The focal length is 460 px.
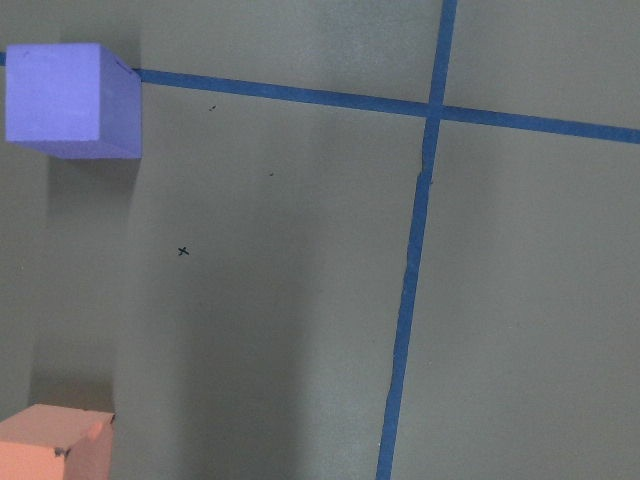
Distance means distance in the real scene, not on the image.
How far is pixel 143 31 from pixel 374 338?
0.916 feet

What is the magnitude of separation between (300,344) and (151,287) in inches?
4.56

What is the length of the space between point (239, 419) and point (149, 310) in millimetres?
102

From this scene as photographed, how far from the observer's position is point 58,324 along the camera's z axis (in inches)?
13.33

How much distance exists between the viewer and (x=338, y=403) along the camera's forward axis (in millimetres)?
330

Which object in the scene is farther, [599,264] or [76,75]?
[599,264]

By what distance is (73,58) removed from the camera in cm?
27.9

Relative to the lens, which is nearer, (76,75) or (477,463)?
(76,75)

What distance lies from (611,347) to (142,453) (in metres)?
0.343

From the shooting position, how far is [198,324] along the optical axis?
0.334 m

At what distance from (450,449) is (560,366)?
97 mm

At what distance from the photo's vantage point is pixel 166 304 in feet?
1.101

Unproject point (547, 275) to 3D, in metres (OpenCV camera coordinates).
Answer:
(0.159, 0.026, 0.325)

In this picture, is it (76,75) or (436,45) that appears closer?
(76,75)

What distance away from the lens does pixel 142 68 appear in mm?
338

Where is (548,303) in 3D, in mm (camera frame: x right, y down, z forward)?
(160, 46, 325)

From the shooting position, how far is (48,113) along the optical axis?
0.916 feet

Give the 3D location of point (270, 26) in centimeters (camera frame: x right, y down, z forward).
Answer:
(-3.7, -15.3, 33.4)

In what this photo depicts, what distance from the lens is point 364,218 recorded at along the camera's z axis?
0.330 m

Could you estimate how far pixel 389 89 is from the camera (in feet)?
1.082
